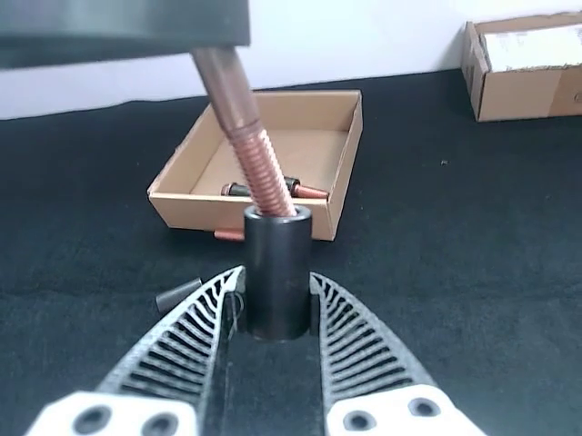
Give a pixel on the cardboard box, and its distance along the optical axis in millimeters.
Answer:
(341, 182), 335 millimeters

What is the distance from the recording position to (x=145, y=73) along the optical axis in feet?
1.786

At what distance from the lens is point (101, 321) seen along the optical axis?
0.314 m

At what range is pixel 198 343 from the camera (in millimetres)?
97

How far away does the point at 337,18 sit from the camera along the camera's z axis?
1.459 feet

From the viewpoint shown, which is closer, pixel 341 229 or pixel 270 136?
pixel 341 229

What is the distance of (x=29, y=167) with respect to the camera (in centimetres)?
51.4

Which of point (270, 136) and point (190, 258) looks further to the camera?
point (270, 136)

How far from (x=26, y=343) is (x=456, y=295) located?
313mm

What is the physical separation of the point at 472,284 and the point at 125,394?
0.241 metres

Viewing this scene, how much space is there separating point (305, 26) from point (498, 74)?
21.4 cm

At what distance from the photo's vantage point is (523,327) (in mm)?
241

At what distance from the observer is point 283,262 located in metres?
0.118

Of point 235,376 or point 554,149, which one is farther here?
point 554,149

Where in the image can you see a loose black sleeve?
(178, 294)

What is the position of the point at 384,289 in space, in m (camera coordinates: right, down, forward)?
(0.066, 0.052, 0.280)

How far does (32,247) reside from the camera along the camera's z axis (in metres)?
0.398

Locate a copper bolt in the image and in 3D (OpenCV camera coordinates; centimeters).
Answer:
(227, 234), at (-5.0, 1.9, 34.9)

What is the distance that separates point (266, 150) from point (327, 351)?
0.169 feet

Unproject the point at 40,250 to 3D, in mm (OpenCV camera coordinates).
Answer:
(-232, 36, 391)
